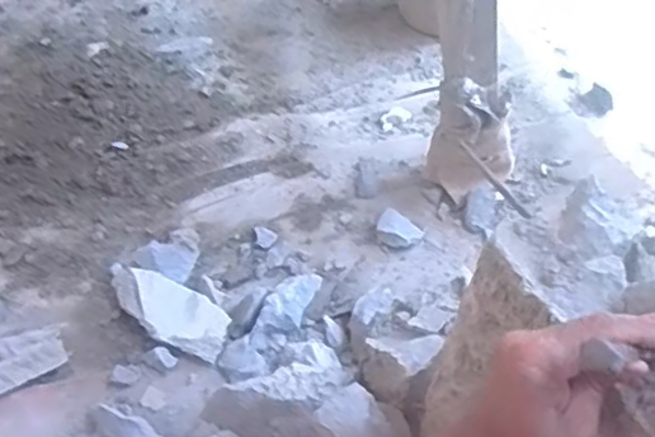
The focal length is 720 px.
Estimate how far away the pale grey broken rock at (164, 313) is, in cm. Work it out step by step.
Edges: (111, 282), (225, 339)
Real span ≈ 18.1 cm
Span in the image = √((225 - 111)² + (339 - 282)²) = 127 px
Depth = focal length · real span / span in the image = 720 · 18.1 / 127 = 102.6 cm
